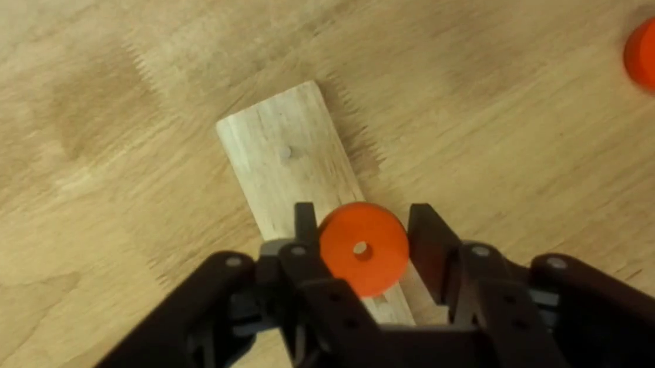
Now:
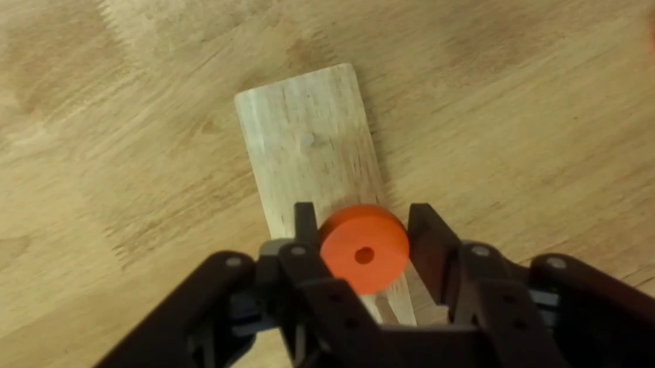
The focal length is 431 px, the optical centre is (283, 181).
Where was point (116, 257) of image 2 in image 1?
[160, 286]
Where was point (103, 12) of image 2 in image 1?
[138, 66]
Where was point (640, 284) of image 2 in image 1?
[630, 277]
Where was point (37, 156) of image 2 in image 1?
[84, 198]
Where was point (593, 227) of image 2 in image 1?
[585, 228]
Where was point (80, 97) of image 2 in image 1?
[121, 143]
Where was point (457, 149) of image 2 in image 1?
[461, 167]
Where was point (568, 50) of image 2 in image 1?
[550, 75]
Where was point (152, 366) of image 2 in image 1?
on the gripper
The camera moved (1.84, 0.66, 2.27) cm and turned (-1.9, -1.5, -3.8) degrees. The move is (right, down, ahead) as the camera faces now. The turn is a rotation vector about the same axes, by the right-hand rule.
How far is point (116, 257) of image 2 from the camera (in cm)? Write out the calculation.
Match in image 1: (160, 286)
Lens distortion: small
Without the rotation = (160, 286) rotated by (1.9, 1.5, 3.8) degrees = (167, 262)
Shift in x = 167 − 116 = 51 px
Pixels from centre = 167 − 283 = -116 px
Depth = (focal length × move right − pixels from centre × move ahead) ÷ shift = (431 × 1.84 − (-116) × 2.27) ÷ 51 = (793.04 − (-263.32)) ÷ 51 = 1056.36 ÷ 51 = 20.7 cm
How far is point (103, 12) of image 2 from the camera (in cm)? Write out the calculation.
Match in image 1: (138, 66)
Lens distortion: small
Without the rotation = (138, 66) rotated by (1.9, 1.5, 3.8) degrees = (157, 43)
Shift in x = 157 − 103 = 54 px
Pixels from centre = 157 − 283 = -126 px
Depth = (focal length × move right − pixels from centre × move ahead) ÷ shift = (431 × 1.84 − (-126) × 2.27) ÷ 54 = (793.04 − (-286.02)) ÷ 54 = 1079.06 ÷ 54 = 20.0 cm
